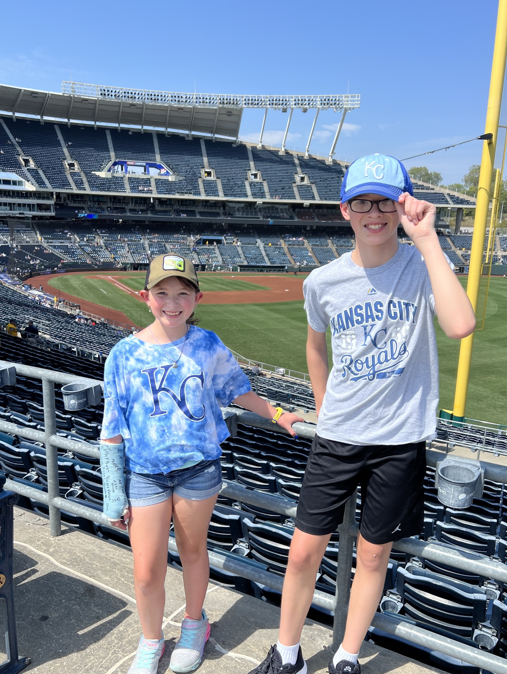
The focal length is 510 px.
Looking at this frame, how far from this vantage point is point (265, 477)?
6.36m

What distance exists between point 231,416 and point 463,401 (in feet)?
38.1

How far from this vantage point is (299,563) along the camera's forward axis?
2557mm

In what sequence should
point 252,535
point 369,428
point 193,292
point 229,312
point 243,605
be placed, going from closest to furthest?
point 369,428, point 193,292, point 243,605, point 252,535, point 229,312

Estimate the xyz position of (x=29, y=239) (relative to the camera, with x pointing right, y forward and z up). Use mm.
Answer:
(-26256, 60176, 11384)

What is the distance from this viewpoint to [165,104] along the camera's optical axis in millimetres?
75325

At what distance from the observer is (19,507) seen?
450 centimetres

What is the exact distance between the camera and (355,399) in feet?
7.91

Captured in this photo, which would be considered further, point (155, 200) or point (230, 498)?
point (155, 200)

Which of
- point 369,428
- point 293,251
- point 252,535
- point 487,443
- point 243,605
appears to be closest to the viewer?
point 369,428

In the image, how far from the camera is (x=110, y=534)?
170 inches

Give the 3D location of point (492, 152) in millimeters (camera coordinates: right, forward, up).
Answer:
(5266, 11274, 4059)

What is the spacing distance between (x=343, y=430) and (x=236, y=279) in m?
54.0

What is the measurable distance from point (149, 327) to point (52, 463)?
1.65 m

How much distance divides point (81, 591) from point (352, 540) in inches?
74.6

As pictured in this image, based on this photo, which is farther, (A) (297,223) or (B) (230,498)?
(A) (297,223)

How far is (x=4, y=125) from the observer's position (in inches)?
2810

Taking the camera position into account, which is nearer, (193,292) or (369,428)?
(369,428)

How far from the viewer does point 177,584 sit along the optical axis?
348 cm

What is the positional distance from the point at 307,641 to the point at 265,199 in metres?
76.9

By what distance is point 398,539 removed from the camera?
2468mm

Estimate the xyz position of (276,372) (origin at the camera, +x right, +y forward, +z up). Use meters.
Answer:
(1.00, 22.43, -1.59)

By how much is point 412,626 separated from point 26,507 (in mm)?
3625
